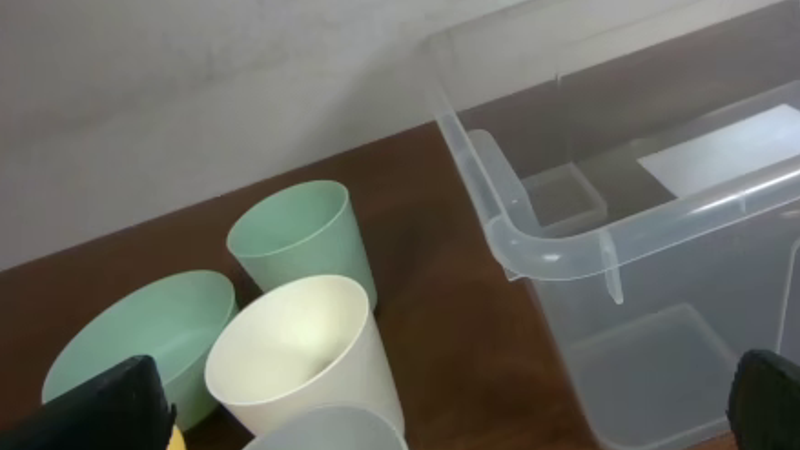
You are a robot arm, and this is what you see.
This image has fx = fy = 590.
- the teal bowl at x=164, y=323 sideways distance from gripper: Left 205 mm.
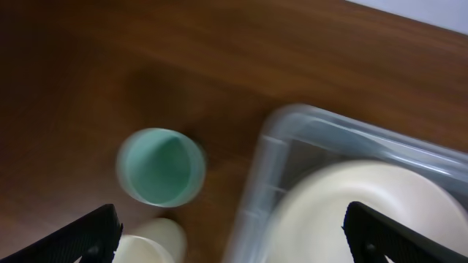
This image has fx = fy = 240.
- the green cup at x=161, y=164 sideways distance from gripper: Left 91 mm.
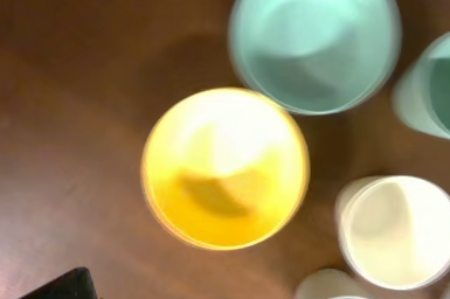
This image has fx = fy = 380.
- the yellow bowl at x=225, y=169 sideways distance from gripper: Left 49 mm.
